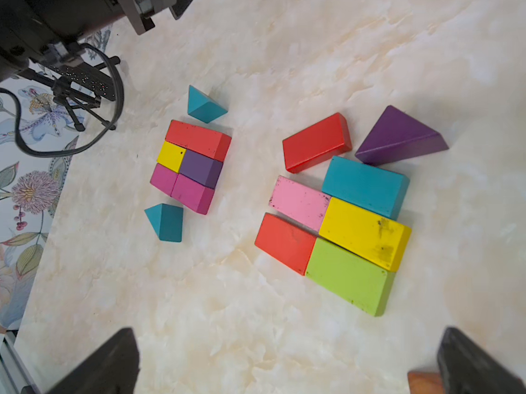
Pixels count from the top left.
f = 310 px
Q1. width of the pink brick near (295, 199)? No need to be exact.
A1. I'd put it at 3 centimetres.

